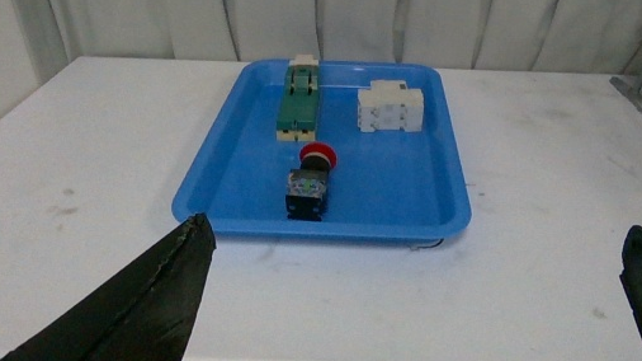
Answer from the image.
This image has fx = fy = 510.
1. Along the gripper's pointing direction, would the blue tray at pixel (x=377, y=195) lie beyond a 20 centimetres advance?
Yes.
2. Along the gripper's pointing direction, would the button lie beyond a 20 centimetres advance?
Yes.
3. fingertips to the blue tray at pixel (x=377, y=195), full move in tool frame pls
Right 0.5 centimetres, down 25.2 centimetres, forward 31.9 centimetres.
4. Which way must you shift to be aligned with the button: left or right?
left
